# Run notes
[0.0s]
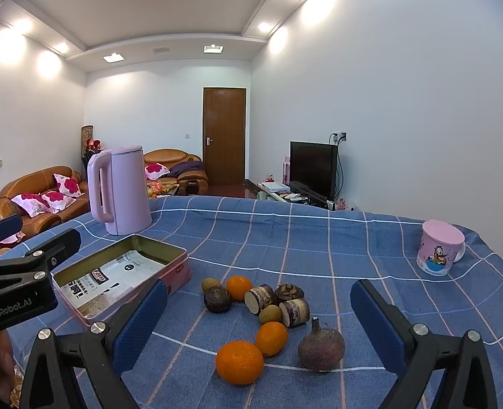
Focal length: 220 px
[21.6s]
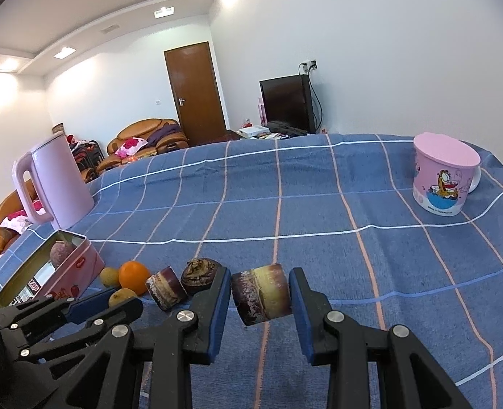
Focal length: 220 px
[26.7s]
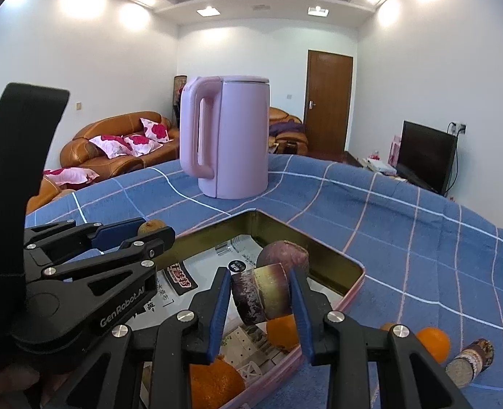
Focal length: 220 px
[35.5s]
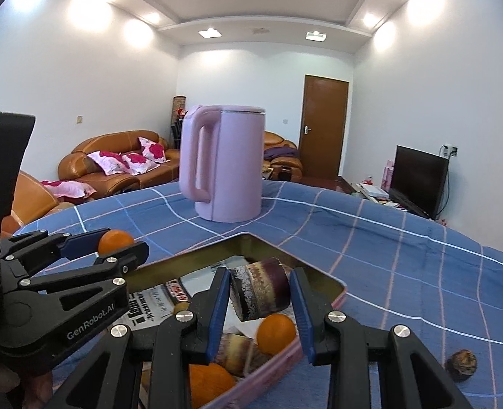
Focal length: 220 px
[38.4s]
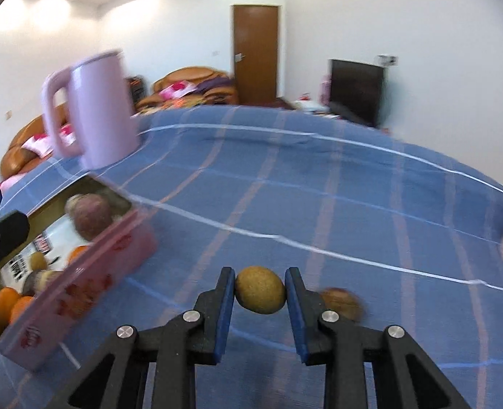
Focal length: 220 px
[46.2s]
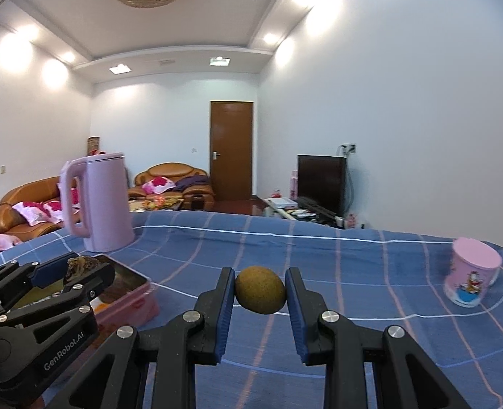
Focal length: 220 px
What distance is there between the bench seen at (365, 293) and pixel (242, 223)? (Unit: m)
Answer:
Around 0.268 m, point to point.
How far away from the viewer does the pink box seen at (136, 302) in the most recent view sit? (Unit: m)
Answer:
0.215 m or so.
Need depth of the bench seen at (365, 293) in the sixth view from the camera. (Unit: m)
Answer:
Roughly 0.286 m.
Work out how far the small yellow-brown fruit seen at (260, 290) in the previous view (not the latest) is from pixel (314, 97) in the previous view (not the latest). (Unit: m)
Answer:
Estimated: 2.891 m.
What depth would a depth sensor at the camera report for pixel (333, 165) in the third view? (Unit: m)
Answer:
Estimated at 0.402 m.
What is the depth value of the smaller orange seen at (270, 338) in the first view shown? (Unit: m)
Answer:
Close to 0.196 m.
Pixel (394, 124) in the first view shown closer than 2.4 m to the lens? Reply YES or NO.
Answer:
YES.
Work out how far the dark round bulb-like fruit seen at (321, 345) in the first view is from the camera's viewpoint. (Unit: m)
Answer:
About 0.168 m.
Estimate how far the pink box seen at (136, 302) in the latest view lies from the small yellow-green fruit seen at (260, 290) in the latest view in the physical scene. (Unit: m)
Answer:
About 0.189 m apart.
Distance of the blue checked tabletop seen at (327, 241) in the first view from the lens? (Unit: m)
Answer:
0.449 m from the camera.
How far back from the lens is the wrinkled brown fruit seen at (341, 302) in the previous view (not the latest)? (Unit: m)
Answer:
Maybe 0.125 m.
